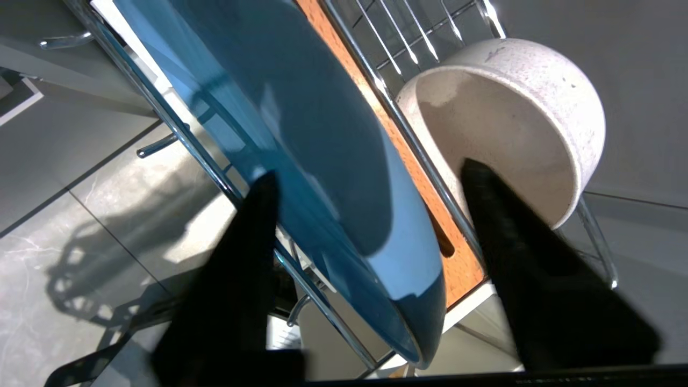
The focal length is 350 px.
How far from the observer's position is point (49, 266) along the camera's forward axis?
2.245 ft

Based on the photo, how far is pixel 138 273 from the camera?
706 millimetres

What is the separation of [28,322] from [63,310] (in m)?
0.064

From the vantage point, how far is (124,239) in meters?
0.696

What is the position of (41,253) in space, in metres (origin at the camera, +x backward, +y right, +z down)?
(-0.680, -0.578, 0.107)

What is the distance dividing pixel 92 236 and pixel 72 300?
0.137 m

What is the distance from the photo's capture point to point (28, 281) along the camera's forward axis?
682 mm

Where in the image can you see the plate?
[322,135]

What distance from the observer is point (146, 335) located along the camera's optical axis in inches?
19.97

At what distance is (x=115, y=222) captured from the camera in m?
0.690

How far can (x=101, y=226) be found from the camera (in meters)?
0.688

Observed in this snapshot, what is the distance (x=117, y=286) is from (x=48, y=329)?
0.513 feet

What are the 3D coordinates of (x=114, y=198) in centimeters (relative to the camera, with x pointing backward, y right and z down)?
(-68.5, -44.1, 0.1)

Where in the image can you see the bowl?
[500,123]

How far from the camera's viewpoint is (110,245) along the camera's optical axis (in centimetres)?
69.5

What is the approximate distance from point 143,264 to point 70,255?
0.135 m

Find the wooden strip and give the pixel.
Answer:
[463,269]
